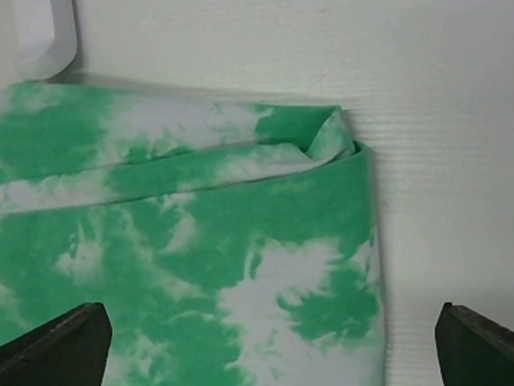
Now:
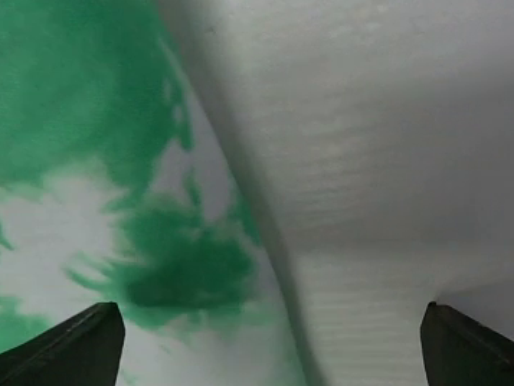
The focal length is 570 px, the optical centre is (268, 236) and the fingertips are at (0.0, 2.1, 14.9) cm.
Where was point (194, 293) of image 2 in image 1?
[346, 318]
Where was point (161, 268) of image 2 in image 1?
[337, 300]
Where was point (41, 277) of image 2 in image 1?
[256, 298]
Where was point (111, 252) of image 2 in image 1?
[314, 287]
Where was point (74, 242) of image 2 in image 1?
[295, 279]
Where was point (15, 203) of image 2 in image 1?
[279, 252]
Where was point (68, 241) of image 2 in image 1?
[292, 278]
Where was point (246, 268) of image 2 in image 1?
[376, 311]
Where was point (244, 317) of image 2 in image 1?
[364, 340]
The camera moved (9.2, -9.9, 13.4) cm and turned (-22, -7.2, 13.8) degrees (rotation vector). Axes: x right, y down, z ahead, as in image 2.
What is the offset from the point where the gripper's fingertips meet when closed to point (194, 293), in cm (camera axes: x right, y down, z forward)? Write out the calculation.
Same point in image 1: (346, 318)
Lens distortion: small
With the camera's turn undone = (346, 318) rotated by (22, 7.2, -13.8) degrees = (415, 65)
Disparity in y = 65 - 293 = -228 px
Pixels from centre = 65 - 236 = -171 px
Depth = (focal length * move down - pixels from centre * move ahead) / disparity = (570 * (-9.9) - (-171) * 13.4) / (-228) = (-5643 - (-2291.4)) / (-228) = -3351.6 / (-228) = 14.7 cm
Right of the camera = (x - centre x) * depth / focal length = (194 - 268) * 14.7 / 570 = -1.9 cm
Down from the camera = (y - centre y) * depth / focal length = (293 - 236) * 14.7 / 570 = 1.5 cm
Offset = (right, down, depth) - fingertips = (-1.9, 1.5, 14.7) - (0.0, 2.1, 14.9) = (-1.9, -0.6, -0.2) cm
Between the fingers? yes
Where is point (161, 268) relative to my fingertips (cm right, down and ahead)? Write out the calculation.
Same point in image 1: (337, 300)
Lens distortion: small
With the camera's turn undone = (337, 300) rotated by (22, 7.2, -13.8) degrees = (402, 48)
Disparity in x = 402 - 161 = 241 px
Pixels from centre = 402 - 268 = 134 px
Depth = (focal length * move right - pixels from centre * move ahead) / disparity = (570 * 9.2 - 134 * 13.4) / 241 = (5244 - 1795.6) / 241 = 3448.4 / 241 = 14.3 cm
Right of the camera = (x - centre x) * depth / focal length = (161 - 268) * 14.3 / 570 = -2.7 cm
Down from the camera = (y - centre y) * depth / focal length = (268 - 236) * 14.3 / 570 = 0.8 cm
Offset = (right, down, depth) - fingertips = (-2.7, 0.8, 14.3) - (0.0, 2.1, 14.9) = (-2.7, -1.3, -0.6) cm
Between the fingers? maybe
